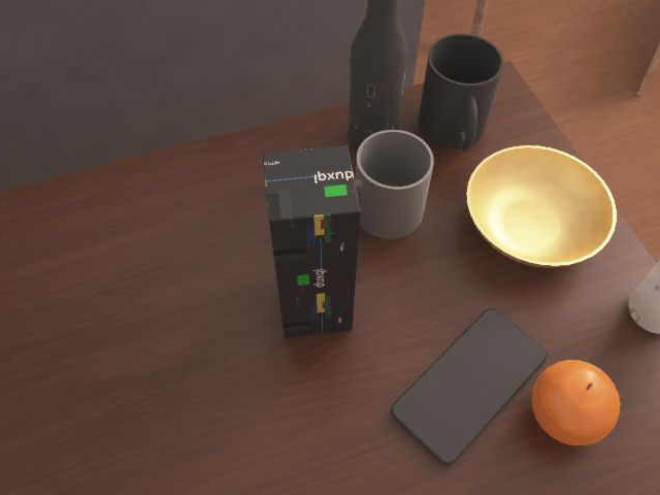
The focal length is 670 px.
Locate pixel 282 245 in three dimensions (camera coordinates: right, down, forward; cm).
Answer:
(-3.7, -0.1, 52.3)

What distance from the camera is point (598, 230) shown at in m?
0.706

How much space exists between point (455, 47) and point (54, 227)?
1.627ft

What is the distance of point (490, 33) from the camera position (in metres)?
1.940

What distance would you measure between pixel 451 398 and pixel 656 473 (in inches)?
7.61

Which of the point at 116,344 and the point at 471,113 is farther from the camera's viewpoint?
the point at 471,113

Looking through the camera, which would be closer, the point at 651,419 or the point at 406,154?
the point at 651,419

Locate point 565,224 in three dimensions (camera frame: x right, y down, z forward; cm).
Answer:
(26.2, -2.6, 73.6)

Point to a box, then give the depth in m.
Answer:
(314, 237), 0.519 m

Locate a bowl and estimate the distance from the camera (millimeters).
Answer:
(540, 206), 750 millimeters

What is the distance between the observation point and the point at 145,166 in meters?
0.784

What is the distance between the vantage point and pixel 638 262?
2.345 feet

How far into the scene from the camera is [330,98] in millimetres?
1224

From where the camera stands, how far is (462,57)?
78.5cm

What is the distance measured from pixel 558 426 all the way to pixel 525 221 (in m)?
0.250

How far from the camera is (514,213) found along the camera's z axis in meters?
0.744

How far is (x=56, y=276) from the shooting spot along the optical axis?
27.72 inches

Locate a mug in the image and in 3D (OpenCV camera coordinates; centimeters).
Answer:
(456, 98), at (14.0, -16.5, 73.4)

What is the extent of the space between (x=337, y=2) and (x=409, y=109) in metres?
0.319
